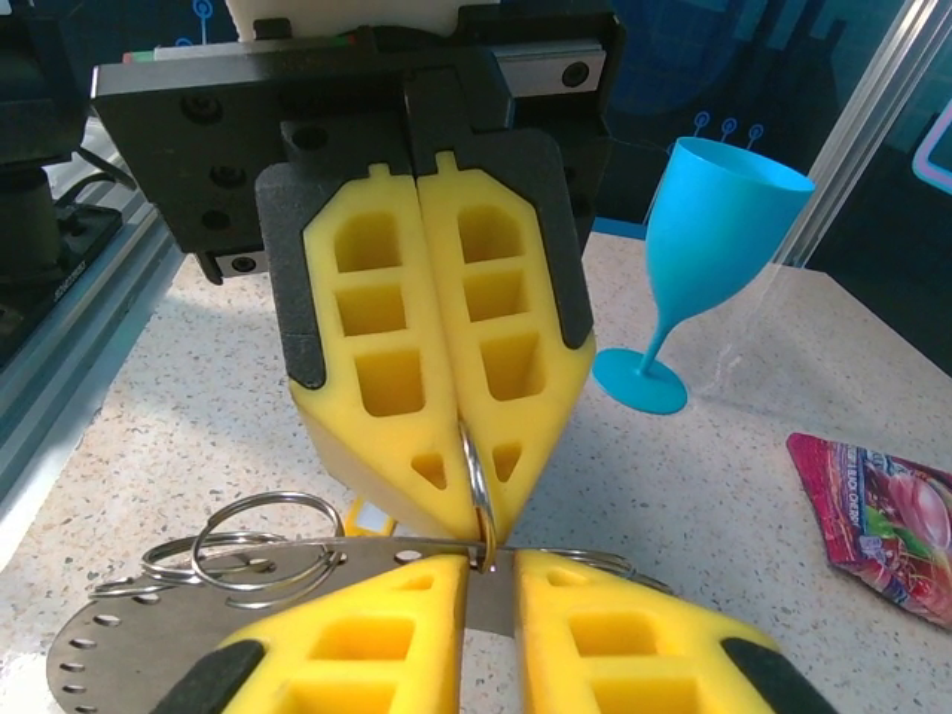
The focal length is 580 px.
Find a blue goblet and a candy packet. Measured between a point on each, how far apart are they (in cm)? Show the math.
Blue goblet: at (725, 207), depth ≈ 31.7 cm
Candy packet: at (881, 505), depth ≈ 33.6 cm
Difference across the image ≈ 19.6 cm
Depth difference = 33.6 - 31.7 = 1.9 cm
Distance = √(difference across the image² + depth difference²) = √(19.6² + 1.9²) = 19.7 cm
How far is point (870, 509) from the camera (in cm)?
33.6
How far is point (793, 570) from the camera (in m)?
0.316
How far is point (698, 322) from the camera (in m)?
0.536
